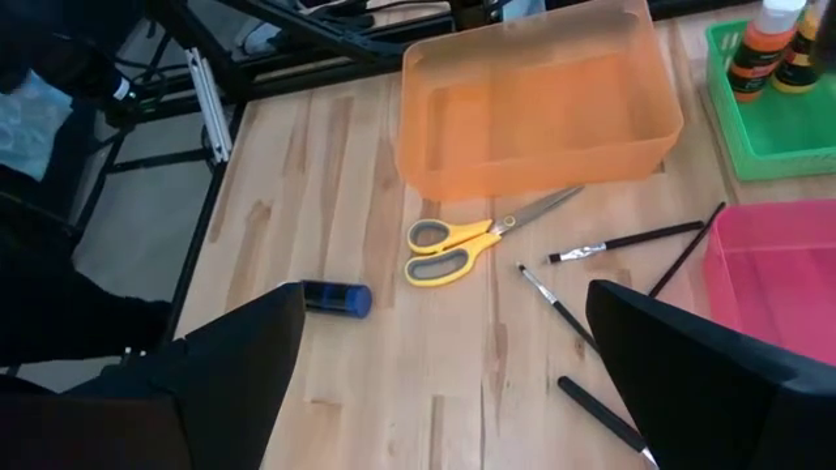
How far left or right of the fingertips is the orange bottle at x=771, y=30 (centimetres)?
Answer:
Maybe 27.7 cm right.
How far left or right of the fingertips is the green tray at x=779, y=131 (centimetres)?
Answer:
Maybe 32.0 cm right.
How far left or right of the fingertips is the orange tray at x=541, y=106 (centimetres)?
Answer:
Maybe 13.1 cm right.
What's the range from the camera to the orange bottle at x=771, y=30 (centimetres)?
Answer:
I'd estimate 34.1 cm.
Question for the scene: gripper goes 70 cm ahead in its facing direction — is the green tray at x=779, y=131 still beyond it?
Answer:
nope
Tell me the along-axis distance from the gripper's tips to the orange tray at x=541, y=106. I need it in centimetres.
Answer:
40.4 cm ahead.
